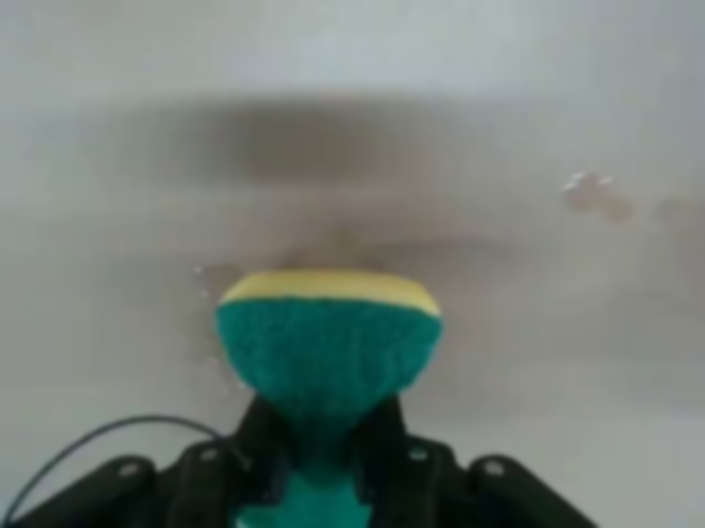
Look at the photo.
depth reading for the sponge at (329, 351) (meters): 0.12
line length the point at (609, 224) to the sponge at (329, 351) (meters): 0.14
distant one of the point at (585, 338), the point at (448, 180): point at (585, 338)
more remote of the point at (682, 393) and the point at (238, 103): point at (682, 393)
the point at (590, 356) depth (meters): 0.21
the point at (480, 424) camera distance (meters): 0.23
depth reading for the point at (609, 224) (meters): 0.18
